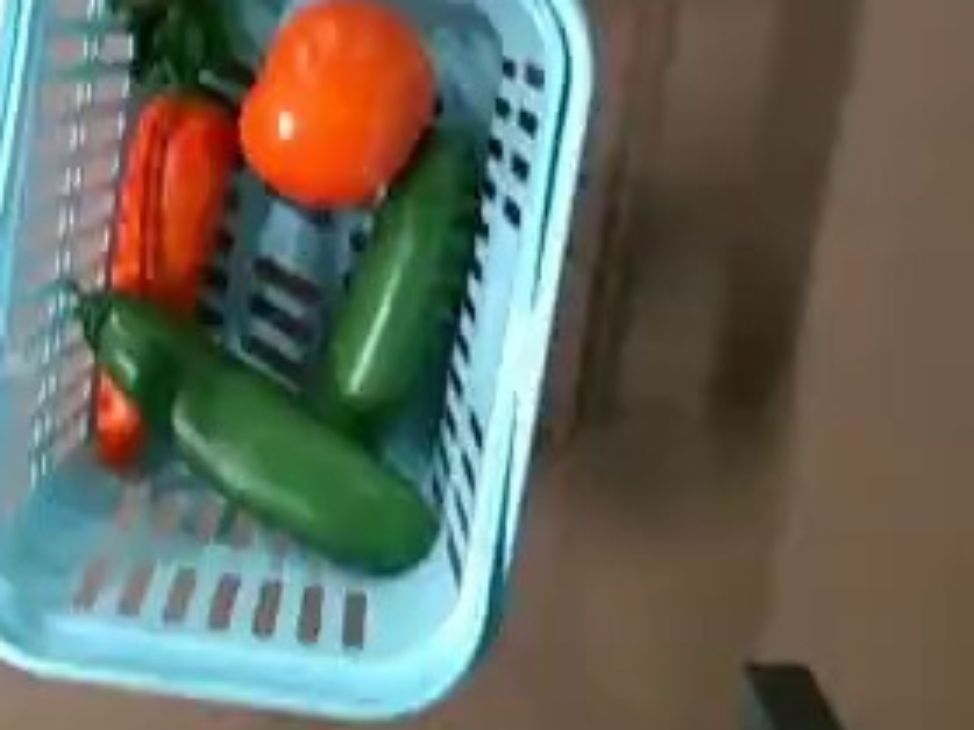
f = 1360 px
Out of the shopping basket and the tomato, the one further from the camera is the shopping basket.
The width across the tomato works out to 6.8 cm.
